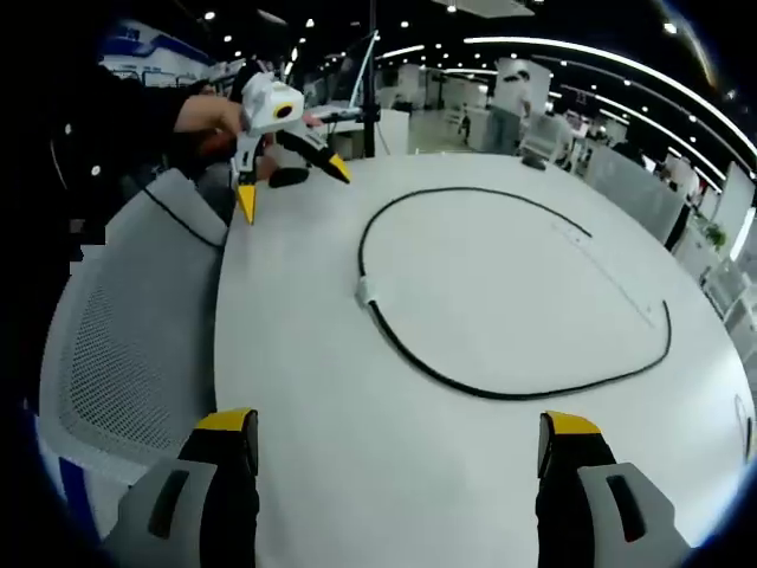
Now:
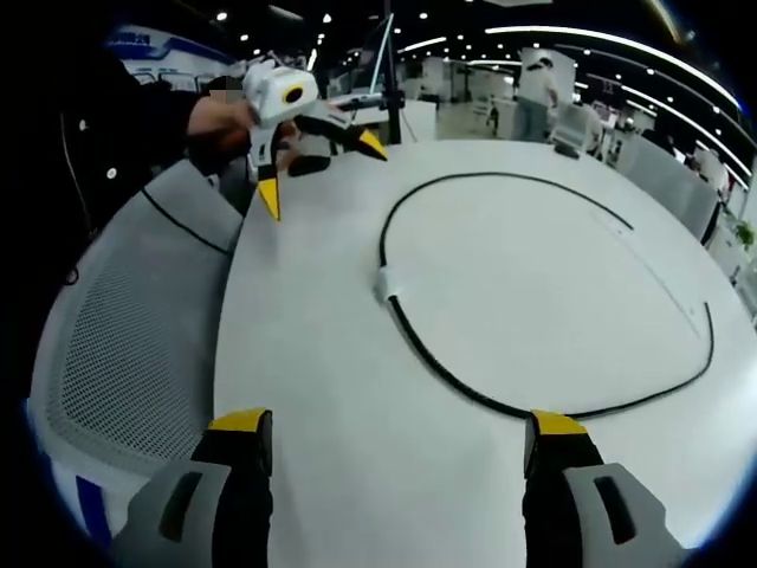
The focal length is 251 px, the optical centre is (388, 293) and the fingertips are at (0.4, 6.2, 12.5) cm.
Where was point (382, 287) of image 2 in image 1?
[362, 294]
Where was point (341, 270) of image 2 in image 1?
[324, 277]
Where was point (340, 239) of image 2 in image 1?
[320, 249]
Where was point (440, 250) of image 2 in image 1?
[414, 259]
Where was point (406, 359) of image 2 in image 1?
[387, 356]
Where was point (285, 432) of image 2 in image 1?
[272, 428]
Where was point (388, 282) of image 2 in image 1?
[367, 289]
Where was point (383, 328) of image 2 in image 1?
[365, 330]
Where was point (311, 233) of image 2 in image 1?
[292, 242]
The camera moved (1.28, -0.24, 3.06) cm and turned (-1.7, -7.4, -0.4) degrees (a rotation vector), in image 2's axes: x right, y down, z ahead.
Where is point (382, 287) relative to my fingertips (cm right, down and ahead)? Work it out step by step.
Match in image 1: (362, 294)
Lens distortion: small
Corrected for the turn = (362, 294) rotated by (1.7, 7.4, 0.4) degrees = (395, 286)
Disparity in x = 395 - 382 = 13 px
Pixels from centre = 395 - 388 = 7 px
Depth = (focal length * move right - pixels from centre * move ahead) / disparity = (251 * 1.28 - 7 * 3.06) / 13 = (321.28 - 21.42) / 13 = 299.86 / 13 = 23.1 cm
Right of the camera = (x - centre x) * depth / focal length = (382 - 388) * 23.1 / 251 = -0.6 cm
Down from the camera = (y - centre y) * depth / focal length = (287 - 293) * 23.1 / 251 = -0.6 cm
Offset = (right, down, depth) - fingertips = (-0.6, -0.6, 23.1) - (0.4, 6.2, 12.5) = (-1.0, -6.8, 10.6) cm
Between the fingers? no
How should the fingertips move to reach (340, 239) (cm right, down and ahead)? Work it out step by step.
Match in image 1: (320, 249)
Lens distortion: small
Corrected for the turn = (320, 249) rotated by (1.7, 7.4, 0.4) degrees = (354, 242)
Disparity in x = 354 - 340 = 14 px
Pixels from centre = 354 - 388 = -34 px
Depth = (focal length * move right - pixels from centre * move ahead) / disparity = (251 * 1.28 - (-34) * 3.06) / 14 = (321.28 - (-104.04)) / 14 = 425.32 / 14 = 30.4 cm
Right of the camera ≈ -6.0 cm
Down from the camera ≈ -6.8 cm
Offset = (right, down, depth) - fingertips = (-6.0, -6.8, 30.4) - (0.4, 6.2, 12.5) = (-6.4, -13.0, 17.9) cm
Between the fingers? no
